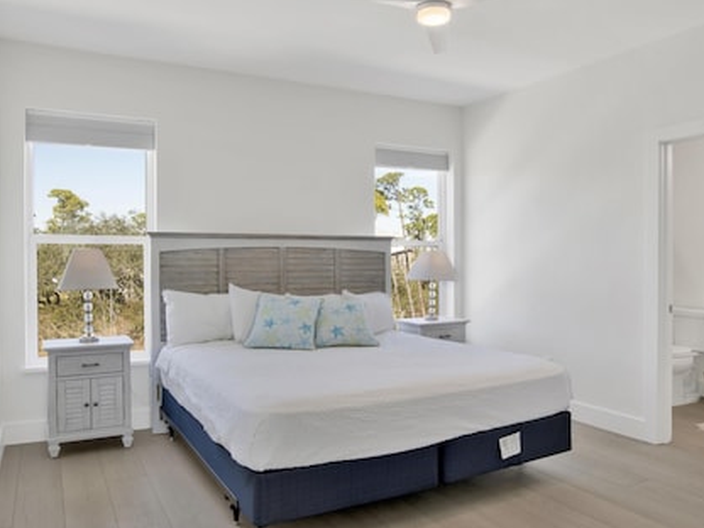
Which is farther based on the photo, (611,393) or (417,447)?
(611,393)

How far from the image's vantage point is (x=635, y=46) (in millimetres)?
4005

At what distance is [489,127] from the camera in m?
5.34

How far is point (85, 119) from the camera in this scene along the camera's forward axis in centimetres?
414

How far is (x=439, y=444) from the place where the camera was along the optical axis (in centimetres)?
295

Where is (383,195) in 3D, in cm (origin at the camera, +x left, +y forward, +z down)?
(-29, 547, -64)

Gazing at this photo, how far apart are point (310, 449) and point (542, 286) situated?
2.92 metres

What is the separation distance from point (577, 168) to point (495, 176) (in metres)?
0.90

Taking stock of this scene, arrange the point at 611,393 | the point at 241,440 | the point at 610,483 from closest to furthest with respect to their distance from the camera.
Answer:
the point at 241,440
the point at 610,483
the point at 611,393

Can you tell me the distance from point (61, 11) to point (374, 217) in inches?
112

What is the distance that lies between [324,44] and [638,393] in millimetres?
3221

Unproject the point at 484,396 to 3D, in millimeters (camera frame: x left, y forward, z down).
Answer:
(-687, 3051, 686)

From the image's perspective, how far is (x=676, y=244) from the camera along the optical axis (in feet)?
17.7

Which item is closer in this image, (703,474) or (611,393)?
(703,474)

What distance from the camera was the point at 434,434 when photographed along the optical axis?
2.88m

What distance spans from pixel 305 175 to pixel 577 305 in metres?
2.40

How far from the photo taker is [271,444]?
2463 millimetres

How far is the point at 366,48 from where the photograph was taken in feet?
13.2

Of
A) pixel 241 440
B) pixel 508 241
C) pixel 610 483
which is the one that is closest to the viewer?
pixel 241 440

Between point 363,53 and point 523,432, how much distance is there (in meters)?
2.70

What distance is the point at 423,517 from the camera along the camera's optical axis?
2.89 meters

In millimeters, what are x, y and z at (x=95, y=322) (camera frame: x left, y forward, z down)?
(1852, 4242, 420)

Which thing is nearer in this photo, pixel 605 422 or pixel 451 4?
pixel 451 4
